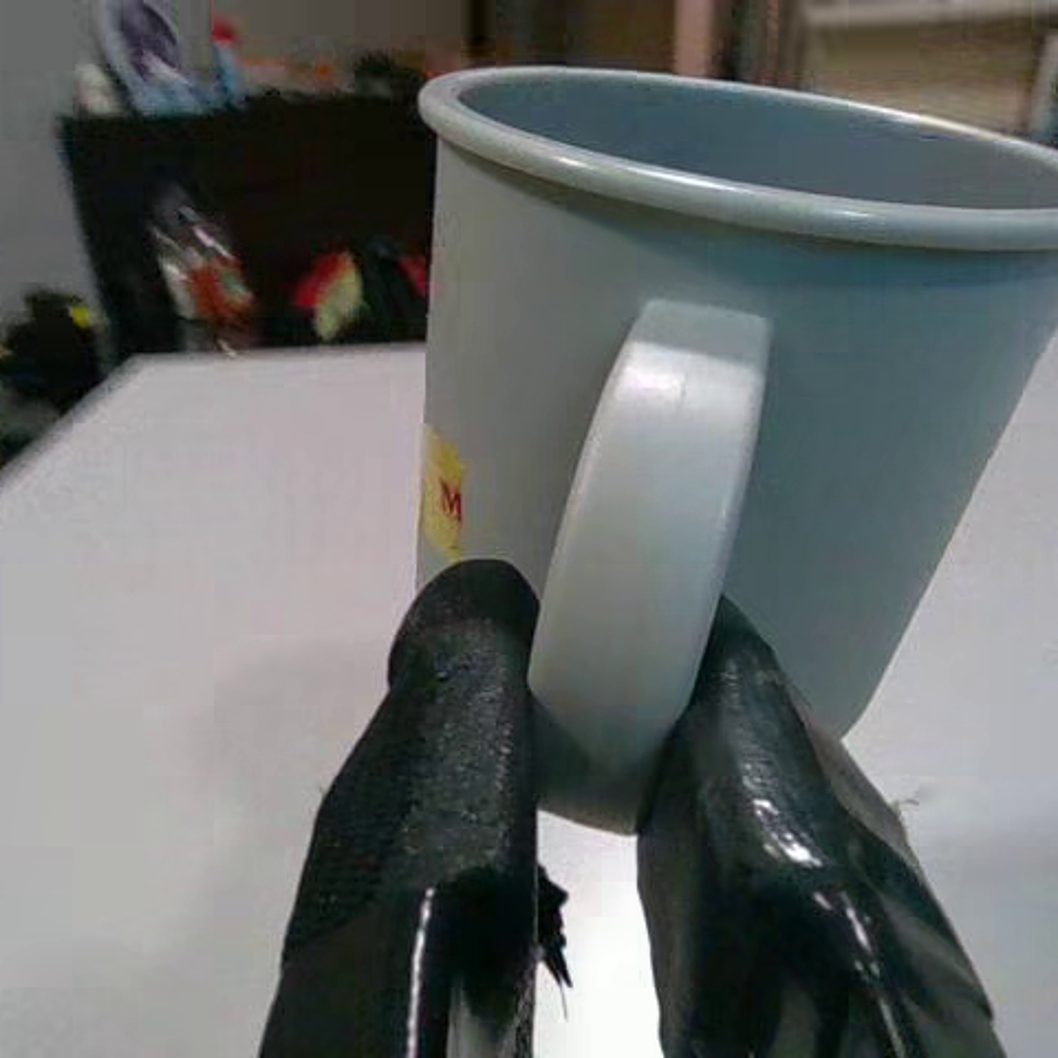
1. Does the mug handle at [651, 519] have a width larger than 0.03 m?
nope
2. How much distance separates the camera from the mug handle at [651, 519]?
0.067 m
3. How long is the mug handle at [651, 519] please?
0.047 m
